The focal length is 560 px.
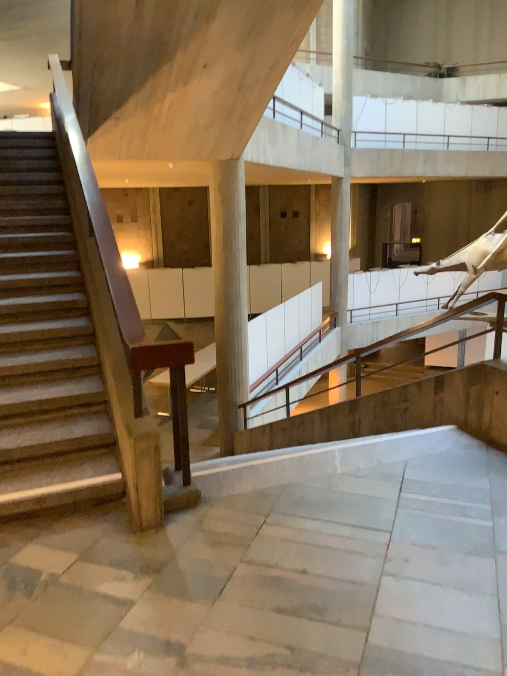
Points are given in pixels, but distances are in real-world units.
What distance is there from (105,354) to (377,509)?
68.3 inches

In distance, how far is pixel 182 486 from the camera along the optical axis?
2.96 m

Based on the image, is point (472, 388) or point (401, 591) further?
point (472, 388)

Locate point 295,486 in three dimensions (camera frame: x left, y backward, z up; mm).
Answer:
(-243, -3152, -872)

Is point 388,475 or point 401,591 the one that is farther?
point 388,475

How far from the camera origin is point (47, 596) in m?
2.32

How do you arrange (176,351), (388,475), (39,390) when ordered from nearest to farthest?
(176,351) → (388,475) → (39,390)

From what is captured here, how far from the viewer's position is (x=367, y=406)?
4.89 meters

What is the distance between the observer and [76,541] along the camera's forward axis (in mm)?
2689

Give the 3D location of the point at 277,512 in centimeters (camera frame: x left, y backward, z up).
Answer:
(-13, -289, -93)

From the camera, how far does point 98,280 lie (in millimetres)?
3428

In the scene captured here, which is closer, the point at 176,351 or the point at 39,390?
the point at 176,351

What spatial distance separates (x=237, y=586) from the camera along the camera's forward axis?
2.33 metres

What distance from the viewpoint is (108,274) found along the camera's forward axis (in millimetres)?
3414

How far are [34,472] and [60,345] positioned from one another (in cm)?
101

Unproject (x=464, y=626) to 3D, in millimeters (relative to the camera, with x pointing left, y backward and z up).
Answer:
(-783, -2070, -1088)

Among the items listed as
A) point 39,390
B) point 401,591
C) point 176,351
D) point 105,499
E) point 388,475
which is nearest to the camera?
point 401,591

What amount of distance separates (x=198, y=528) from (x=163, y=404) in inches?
41.0

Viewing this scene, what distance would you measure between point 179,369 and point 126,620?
110 centimetres

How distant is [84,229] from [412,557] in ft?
8.87

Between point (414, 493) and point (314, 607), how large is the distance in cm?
105

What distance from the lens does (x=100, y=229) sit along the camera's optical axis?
3.64 m

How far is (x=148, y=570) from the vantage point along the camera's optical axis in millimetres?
2455
